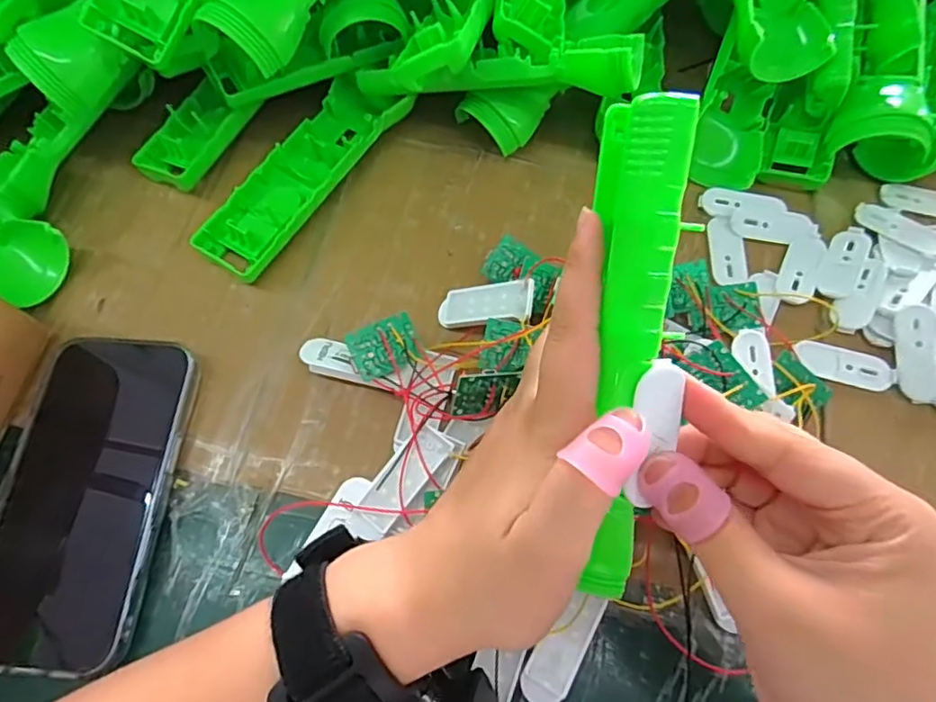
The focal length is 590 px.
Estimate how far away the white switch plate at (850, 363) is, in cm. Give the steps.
Edge pixels: (793, 350), (896, 377)
Physical size ≈ 5.5 cm
Size in the image = √((896 - 793)² + (377 - 350)²) = 106 px
Distance = focal length × physical size / size in the image = 590 × 5.5 / 106 = 30.6 cm
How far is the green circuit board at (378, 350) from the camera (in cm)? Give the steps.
Edge pixels: (351, 362), (416, 336)
Physical size ≈ 3.5 cm
Size in the image = √((416 - 351)² + (362 - 336)²) = 70 px
Distance = focal length × physical size / size in the image = 590 × 3.5 / 70 = 29.5 cm
